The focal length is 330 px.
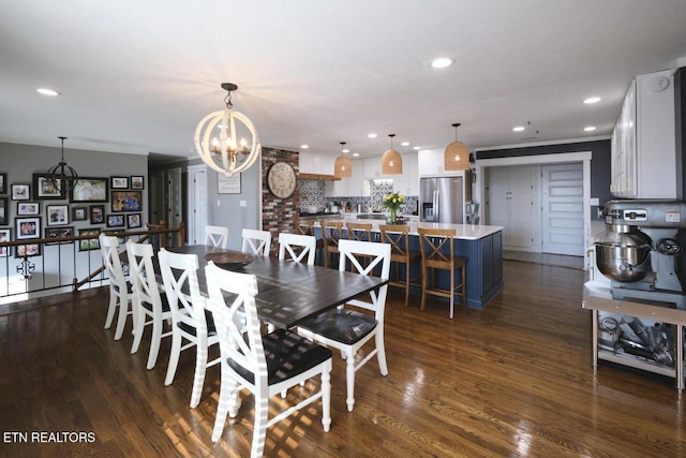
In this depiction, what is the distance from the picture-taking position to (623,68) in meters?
2.51

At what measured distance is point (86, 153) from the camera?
19.7ft

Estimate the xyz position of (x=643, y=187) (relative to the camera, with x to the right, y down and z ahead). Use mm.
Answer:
(2267, -315, 2459)

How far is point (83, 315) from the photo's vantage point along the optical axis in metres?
3.48

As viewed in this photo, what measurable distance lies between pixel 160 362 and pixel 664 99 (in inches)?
169

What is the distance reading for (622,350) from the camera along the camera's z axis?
2.35 meters

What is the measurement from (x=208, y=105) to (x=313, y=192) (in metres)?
4.79

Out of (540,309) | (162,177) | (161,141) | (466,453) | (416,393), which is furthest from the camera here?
(162,177)

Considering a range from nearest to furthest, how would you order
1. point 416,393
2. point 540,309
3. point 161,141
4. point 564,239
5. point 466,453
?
point 466,453, point 416,393, point 540,309, point 161,141, point 564,239

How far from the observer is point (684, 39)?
6.79 ft

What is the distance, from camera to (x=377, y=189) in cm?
816

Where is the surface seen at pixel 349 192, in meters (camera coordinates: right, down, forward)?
(0.18, -0.93, 8.28)

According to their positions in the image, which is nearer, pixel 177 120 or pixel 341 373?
pixel 341 373

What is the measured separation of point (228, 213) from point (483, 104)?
16.5 ft

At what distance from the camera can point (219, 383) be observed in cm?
225

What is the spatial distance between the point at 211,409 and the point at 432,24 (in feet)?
8.52

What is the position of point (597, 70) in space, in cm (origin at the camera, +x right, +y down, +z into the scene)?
(199, -124, 255)

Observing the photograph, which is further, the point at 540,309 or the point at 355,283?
the point at 540,309

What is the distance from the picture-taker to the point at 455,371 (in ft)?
7.75

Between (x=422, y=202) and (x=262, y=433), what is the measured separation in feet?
18.8

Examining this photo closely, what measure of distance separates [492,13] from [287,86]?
167 centimetres

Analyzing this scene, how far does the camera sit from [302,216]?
735 cm

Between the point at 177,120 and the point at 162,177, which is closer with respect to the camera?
the point at 177,120
